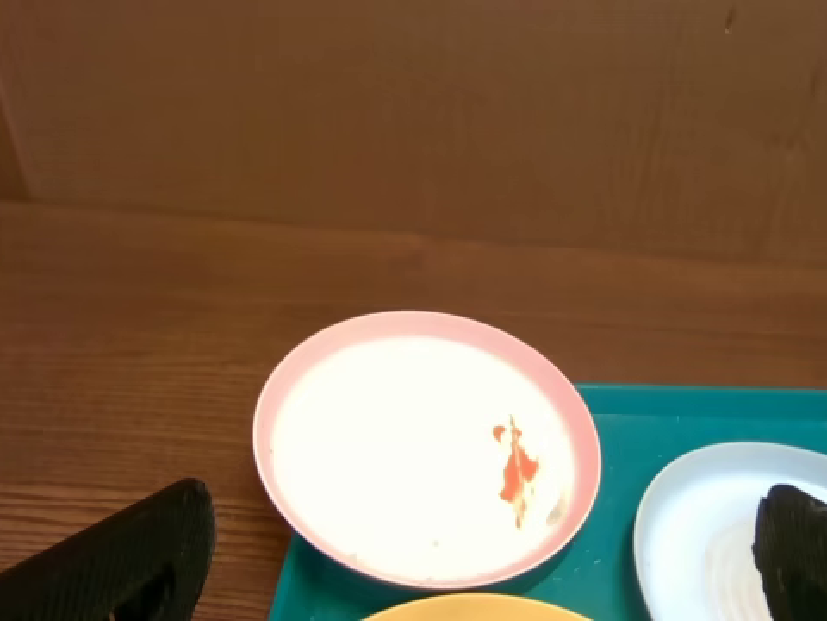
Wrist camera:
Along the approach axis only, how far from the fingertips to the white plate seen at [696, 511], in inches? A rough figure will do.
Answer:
6
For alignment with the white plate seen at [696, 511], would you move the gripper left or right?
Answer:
right
